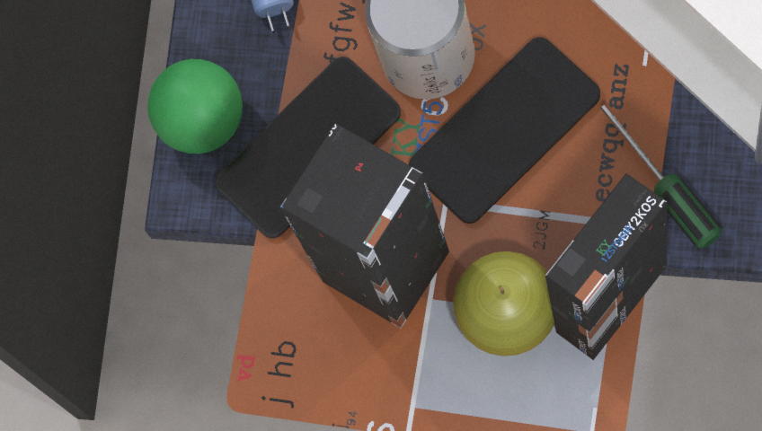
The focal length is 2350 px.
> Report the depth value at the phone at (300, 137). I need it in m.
1.83
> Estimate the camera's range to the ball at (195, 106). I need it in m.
1.78
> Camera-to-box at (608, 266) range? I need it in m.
1.60
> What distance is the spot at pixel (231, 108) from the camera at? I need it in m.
1.80
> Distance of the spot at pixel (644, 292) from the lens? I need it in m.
1.77
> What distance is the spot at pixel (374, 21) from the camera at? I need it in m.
1.74
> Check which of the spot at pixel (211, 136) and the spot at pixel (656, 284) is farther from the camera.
spot at pixel (656, 284)
